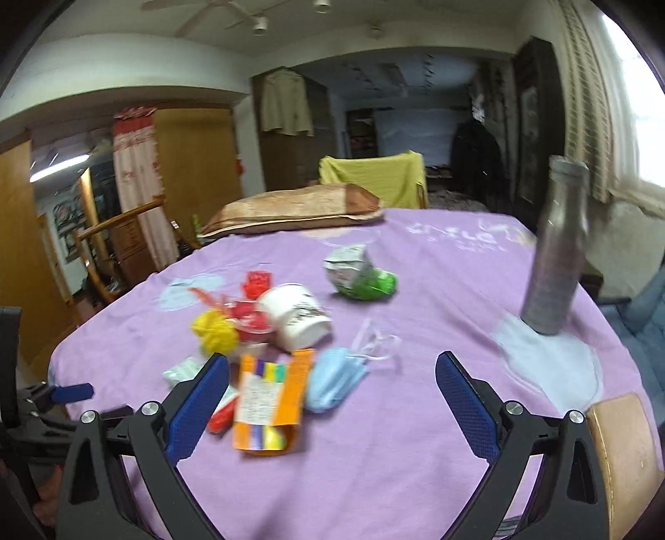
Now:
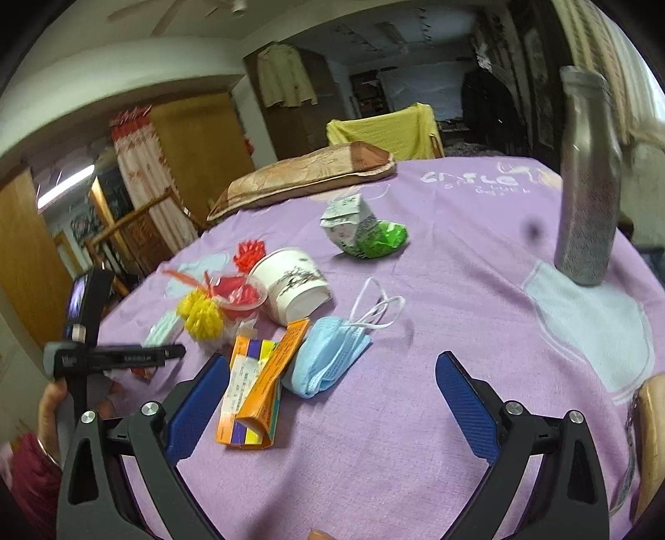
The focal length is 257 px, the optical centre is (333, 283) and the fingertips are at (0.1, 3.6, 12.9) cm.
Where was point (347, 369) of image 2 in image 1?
[349, 392]
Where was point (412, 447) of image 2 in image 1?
[408, 452]
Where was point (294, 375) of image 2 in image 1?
[308, 394]
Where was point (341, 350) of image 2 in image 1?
[345, 376]
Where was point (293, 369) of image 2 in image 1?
[308, 389]
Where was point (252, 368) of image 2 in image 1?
[265, 385]
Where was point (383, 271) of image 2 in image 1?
[374, 312]
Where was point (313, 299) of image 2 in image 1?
[316, 332]
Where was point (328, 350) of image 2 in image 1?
[336, 375]
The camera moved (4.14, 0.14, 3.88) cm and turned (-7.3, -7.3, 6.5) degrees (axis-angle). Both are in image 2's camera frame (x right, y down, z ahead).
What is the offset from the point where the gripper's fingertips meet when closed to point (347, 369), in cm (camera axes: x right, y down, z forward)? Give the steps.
Match in image 1: (349, 392)
Lens distortion: small
Corrected for the turn = (349, 392) rotated by (7.3, 7.3, -6.5) degrees = (391, 353)
Disparity in x = 391 - 347 = 44 px
Pixels from centre = 391 - 333 = 58 px
Depth = (focal length · move right - pixels from centre · move ahead) / disparity = (257 · 4.14 - 58 · 3.88) / 44 = (1063.98 - 225.04) / 44 = 838.94 / 44 = 19.1 cm
Right of the camera ≈ 1.1 cm
Down from the camera ≈ 6.7 cm
Offset = (right, down, depth) - fingertips = (1.1, 6.7, 19.1) - (0.1, 3.6, 12.9) = (1.0, 3.1, 6.2) cm
Would closing now pinch that exact spot? no
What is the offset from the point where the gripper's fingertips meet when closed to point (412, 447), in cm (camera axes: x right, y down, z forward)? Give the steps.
Match in image 1: (408, 452)
Lens distortion: too large to triangulate
Estimated depth ≈ 12.3 cm
Right of the camera ≈ 4.6 cm
Down from the camera ≈ 9.6 cm
Offset = (right, down, depth) - fingertips = (4.6, 9.6, 12.3) - (0.1, 3.6, 12.9) = (4.5, 6.0, -0.6) cm
Would closing now pinch that exact spot? no
